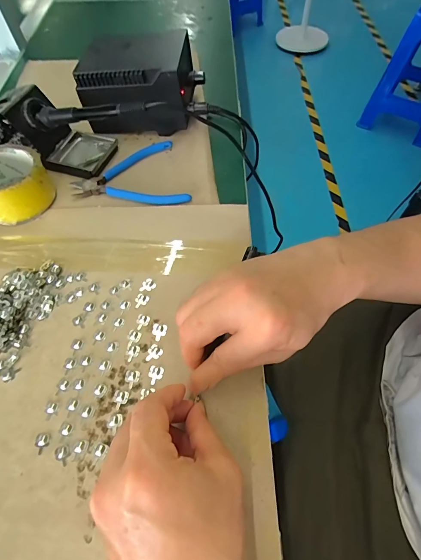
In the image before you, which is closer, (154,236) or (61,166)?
(154,236)

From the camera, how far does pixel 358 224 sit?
6.434 ft

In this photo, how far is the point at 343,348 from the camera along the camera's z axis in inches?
16.48

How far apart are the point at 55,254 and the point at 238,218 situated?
21.0 cm

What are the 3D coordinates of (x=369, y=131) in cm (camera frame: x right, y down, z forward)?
(85.8, -80.3, 169.8)

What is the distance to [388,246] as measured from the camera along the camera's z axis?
28.5cm

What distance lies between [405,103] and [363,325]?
163.1cm

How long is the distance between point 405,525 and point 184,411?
0.276 metres

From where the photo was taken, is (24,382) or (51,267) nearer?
(24,382)

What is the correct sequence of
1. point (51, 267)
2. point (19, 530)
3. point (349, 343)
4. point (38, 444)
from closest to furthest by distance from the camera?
point (19, 530) < point (38, 444) < point (51, 267) < point (349, 343)

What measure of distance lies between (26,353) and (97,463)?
0.122 m

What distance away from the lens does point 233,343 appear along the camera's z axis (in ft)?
0.742

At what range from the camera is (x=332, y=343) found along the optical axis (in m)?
0.424

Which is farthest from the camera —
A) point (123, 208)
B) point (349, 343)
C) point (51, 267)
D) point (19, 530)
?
point (349, 343)

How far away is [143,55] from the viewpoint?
1.404 feet

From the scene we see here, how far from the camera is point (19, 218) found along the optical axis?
1.208 feet

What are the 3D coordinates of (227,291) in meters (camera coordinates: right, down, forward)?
(0.012, 0.009, 0.227)

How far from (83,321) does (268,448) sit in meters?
0.203

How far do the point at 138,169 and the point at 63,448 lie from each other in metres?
0.324

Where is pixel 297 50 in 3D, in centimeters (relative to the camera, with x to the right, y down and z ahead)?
(63.7, -168.0, 230.4)

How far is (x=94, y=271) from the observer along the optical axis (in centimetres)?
33.7

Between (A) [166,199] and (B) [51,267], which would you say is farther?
(A) [166,199]

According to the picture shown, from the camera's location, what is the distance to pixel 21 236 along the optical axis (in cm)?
36.1
